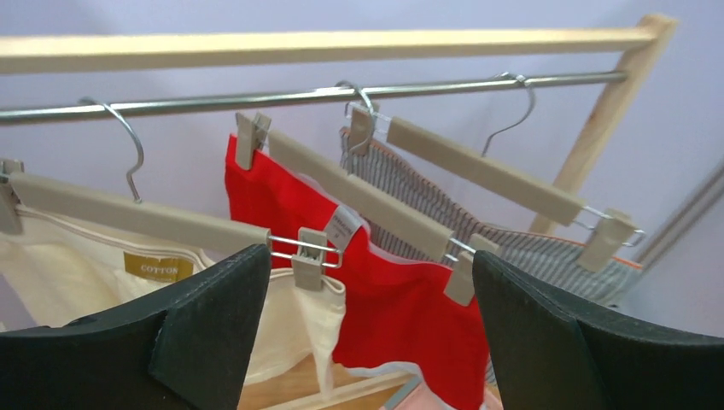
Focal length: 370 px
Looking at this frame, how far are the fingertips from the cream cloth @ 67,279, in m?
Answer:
Close to 0.290 meters.
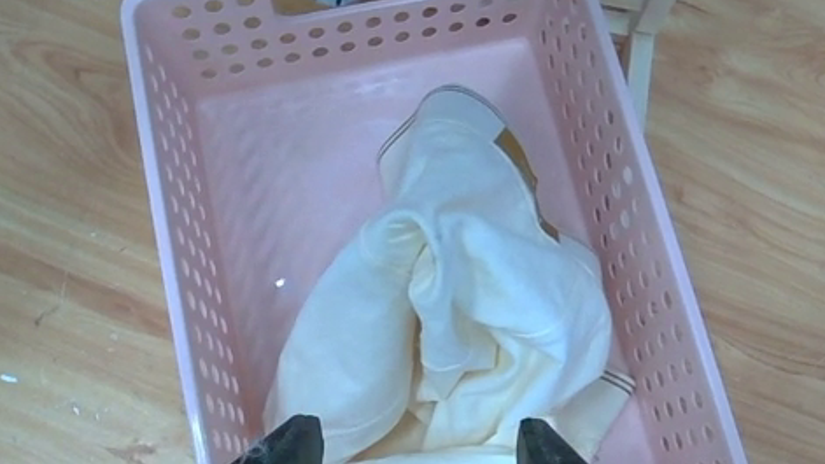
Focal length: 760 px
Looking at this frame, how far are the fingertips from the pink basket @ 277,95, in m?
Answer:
Close to 0.314 meters.
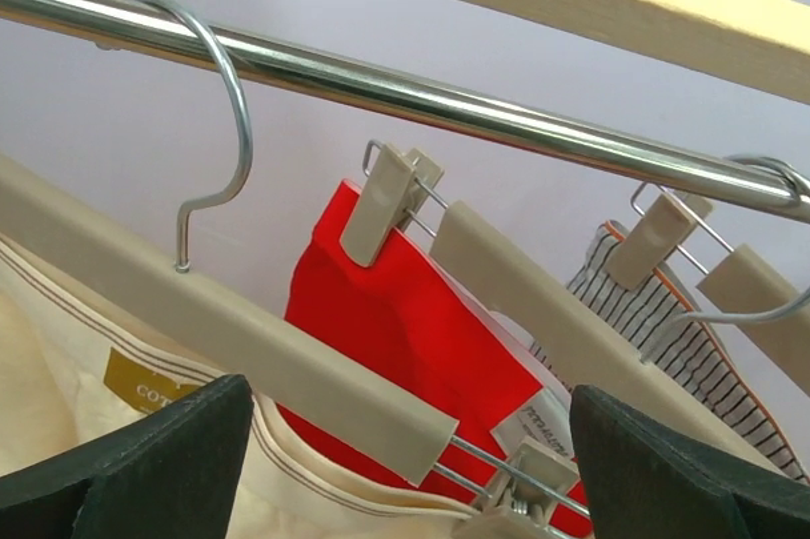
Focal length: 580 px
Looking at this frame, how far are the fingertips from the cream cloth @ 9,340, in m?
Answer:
Close to 0.191 meters.
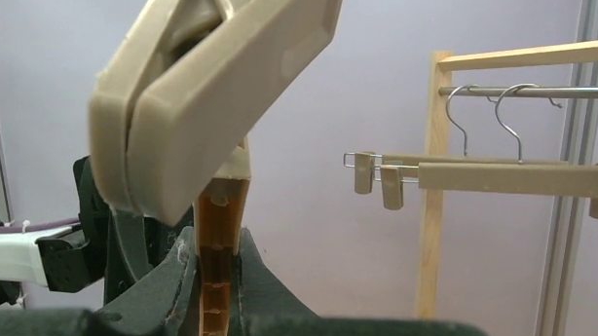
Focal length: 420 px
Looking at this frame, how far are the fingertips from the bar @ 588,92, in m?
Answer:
Close to 0.347 meters.
